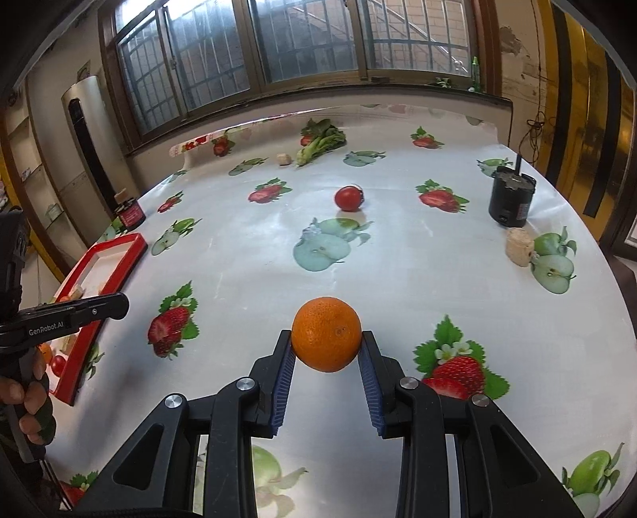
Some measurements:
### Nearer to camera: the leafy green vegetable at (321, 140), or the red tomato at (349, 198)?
The red tomato

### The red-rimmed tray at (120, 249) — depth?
34.3 cm

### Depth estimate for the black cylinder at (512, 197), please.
21.7 cm

